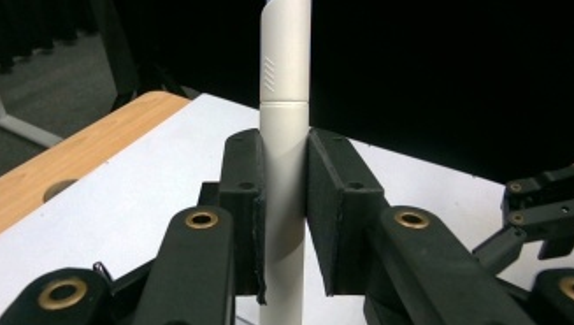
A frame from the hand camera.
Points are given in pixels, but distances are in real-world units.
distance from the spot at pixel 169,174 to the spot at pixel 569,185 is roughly 34.3 centimetres
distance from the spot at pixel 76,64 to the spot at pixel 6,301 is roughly 214.8 centimetres
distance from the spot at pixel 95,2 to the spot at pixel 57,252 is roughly 129.0 centimetres
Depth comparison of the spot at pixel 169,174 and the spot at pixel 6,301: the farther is the spot at pixel 169,174.
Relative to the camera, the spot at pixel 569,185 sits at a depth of 21.9 centimetres.
